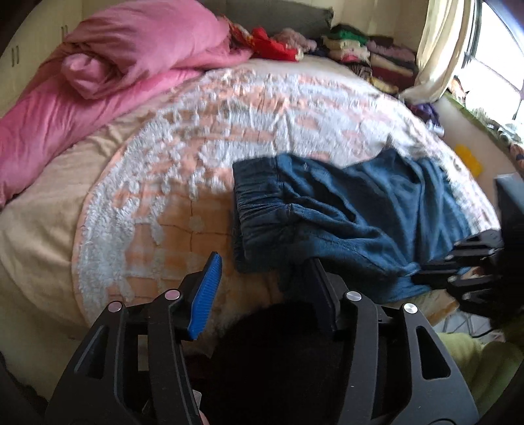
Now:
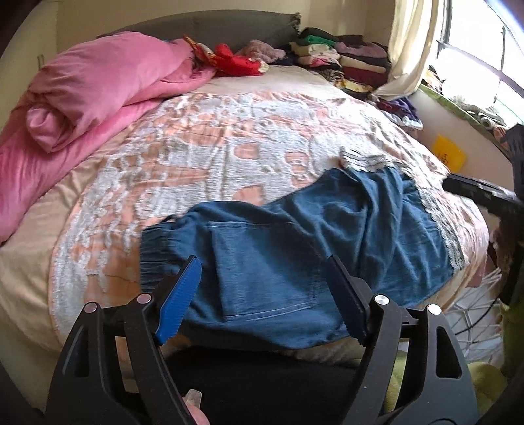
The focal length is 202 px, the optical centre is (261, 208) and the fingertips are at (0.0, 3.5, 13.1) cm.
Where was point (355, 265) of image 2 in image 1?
[413, 232]
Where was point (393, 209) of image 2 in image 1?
[436, 193]
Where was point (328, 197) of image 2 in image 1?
[388, 171]
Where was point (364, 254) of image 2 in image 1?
[420, 223]
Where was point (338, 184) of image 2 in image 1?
[394, 162]
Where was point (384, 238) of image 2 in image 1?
[432, 214]
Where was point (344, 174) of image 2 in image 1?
[398, 155]
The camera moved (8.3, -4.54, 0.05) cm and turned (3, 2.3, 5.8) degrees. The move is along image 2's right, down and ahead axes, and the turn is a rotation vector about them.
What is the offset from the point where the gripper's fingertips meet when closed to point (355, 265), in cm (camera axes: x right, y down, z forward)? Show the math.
Same point in image 1: (413, 232)
Lens distortion: too large to triangulate
Estimated depth ≈ 21.5 cm
Right of the camera ≈ 11.2 cm
Down from the camera ≈ 6.8 cm
Offset = (right, down, depth) - fingertips = (11.2, 6.8, 21.5) - (0.0, 3.5, 13.1) = (11.2, 3.3, 8.4) cm
Between the fingers? no
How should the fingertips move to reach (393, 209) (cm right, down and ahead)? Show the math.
Same point in image 1: (436, 193)
Lens distortion: too large to triangulate
Estimated depth ≈ 24.8 cm
Right of the camera ≈ 19.3 cm
Down from the camera ≈ 0.1 cm
Offset = (right, down, depth) - fingertips = (19.3, 0.1, 24.8) - (0.0, 3.5, 13.1) = (19.3, -3.4, 11.7) cm
Between the fingers? no
